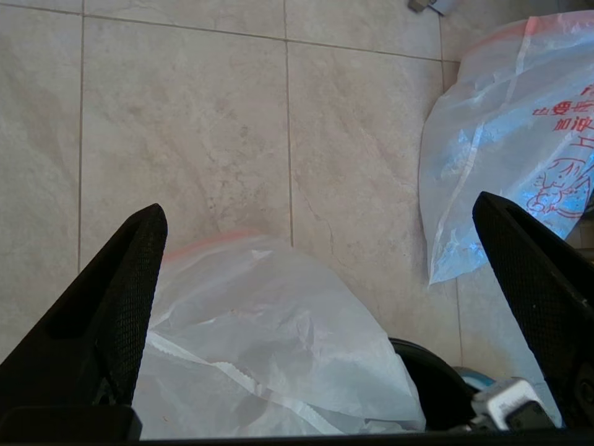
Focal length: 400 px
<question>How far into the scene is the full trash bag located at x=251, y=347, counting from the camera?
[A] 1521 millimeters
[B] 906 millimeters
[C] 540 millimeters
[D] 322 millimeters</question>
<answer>D</answer>
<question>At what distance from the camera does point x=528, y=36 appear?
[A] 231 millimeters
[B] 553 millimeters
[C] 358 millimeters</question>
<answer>B</answer>
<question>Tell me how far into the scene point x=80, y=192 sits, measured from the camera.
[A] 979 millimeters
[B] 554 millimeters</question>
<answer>B</answer>
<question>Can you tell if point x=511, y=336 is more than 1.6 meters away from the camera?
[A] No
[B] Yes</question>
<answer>A</answer>
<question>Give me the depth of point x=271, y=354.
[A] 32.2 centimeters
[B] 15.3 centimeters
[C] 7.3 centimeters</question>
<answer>A</answer>
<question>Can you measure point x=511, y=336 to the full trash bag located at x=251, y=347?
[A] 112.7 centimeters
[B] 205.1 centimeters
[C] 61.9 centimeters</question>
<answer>C</answer>
